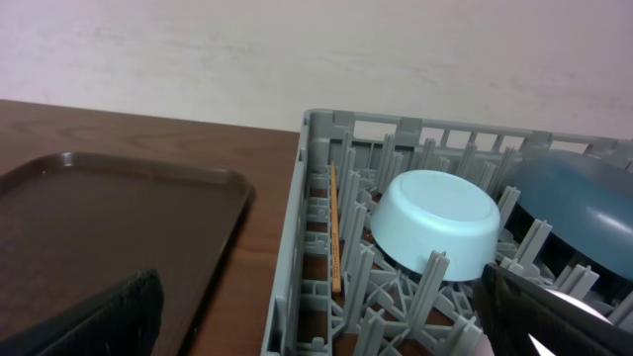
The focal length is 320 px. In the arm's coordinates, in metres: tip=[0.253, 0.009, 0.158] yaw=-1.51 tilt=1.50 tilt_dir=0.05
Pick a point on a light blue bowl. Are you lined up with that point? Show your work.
Light blue bowl: pixel (436, 214)
Where the gripper would land if lowered vertically: below the image
Offset right in the image ≈ 0.104 m
Offset up in the image ≈ 0.149 m
Image right, in the arm's axes = (cos(yaw), sin(yaw)) = (cos(-1.51), sin(-1.51)) = (0.061, -0.998)
Image up, in the arm's axes = (-sin(yaw), cos(yaw)) = (0.998, 0.061)
Move = offset right × image right + offset up × image up = 0.104 × (0.061, -0.998) + 0.149 × (0.998, 0.061) = (0.155, -0.095) m
Target = tip + move = (0.253, 0.009) + (0.155, -0.095) = (0.408, -0.086) m
Length of the move = √(0.155² + (-0.095)²) = 0.182 m
Lined up (within 0.02 m)? 0.182 ≥ 0.02, so no
